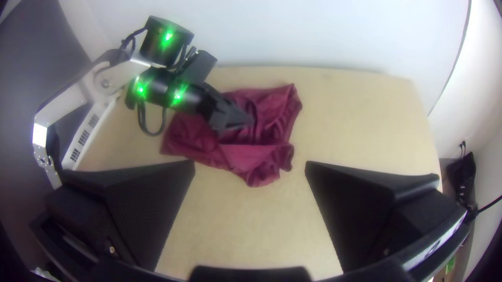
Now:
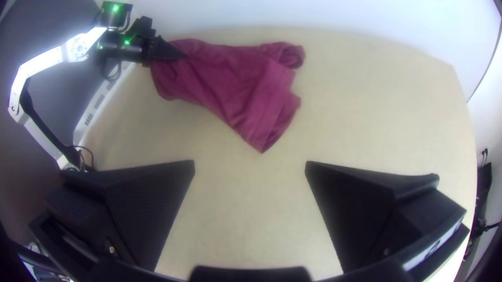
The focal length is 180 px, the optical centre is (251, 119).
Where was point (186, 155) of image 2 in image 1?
hidden
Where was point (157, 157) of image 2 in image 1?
hidden
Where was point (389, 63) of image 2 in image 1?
[345, 91]
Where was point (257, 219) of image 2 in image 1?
[235, 237]
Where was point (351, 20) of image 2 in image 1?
[311, 52]
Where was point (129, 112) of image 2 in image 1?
[115, 150]
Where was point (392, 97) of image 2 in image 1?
[346, 124]
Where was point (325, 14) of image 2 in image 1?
[286, 49]
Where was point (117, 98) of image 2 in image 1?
[101, 136]
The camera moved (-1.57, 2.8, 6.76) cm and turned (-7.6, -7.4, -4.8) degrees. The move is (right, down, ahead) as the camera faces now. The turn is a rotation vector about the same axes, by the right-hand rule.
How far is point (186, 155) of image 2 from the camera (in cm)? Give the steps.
Same point in image 1: hidden, so can't triangulate
Depth by eye ≈ 33.8 cm
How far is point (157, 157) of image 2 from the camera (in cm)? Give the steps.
Same point in image 1: hidden, so can't triangulate
Depth by eye ≈ 35.8 cm
